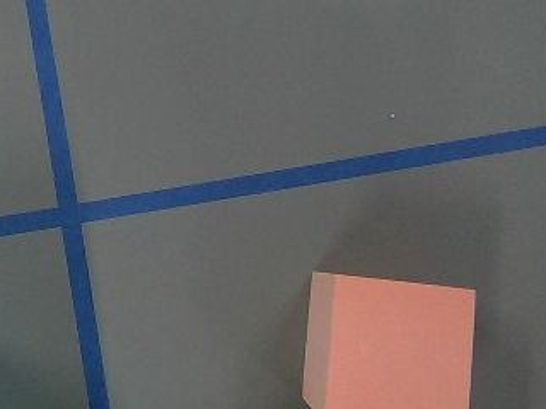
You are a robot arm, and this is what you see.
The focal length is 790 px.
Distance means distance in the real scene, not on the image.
Euclidean the spot at (311,220)–the spot at (355,360): 0.09m.
the spot at (311,220) camera range: 0.40m.
the spot at (45,355) z-depth: 0.38m.
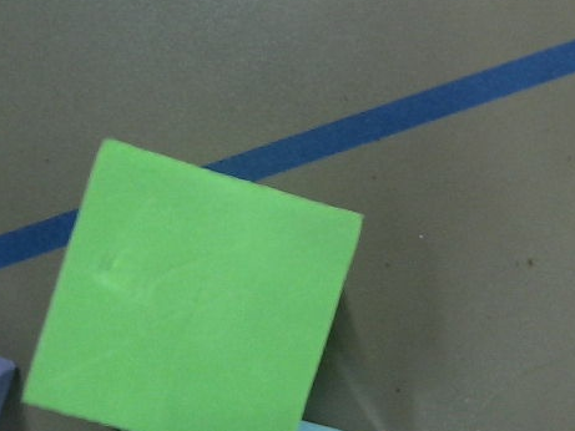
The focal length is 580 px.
Euclidean the spot at (81,237)–the spot at (366,310): 0.10m.
the spot at (366,310) camera range: 0.18m.
the spot at (401,255) z-depth: 0.19m.
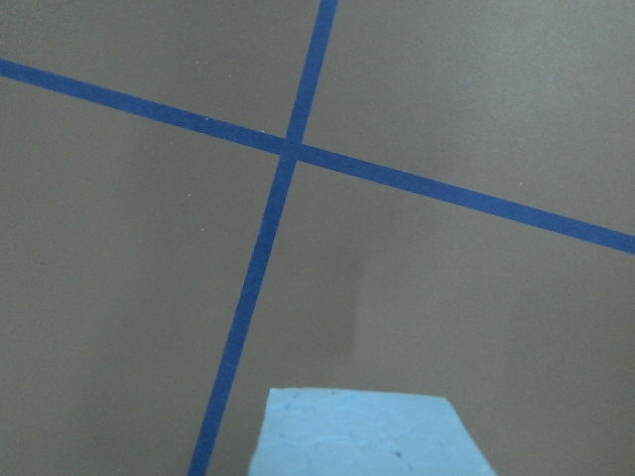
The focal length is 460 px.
Euclidean the spot at (408,431)–the spot at (198,299): 0.14m.
the spot at (275,328) camera range: 0.24m.
the spot at (408,431) z-depth: 0.14m.
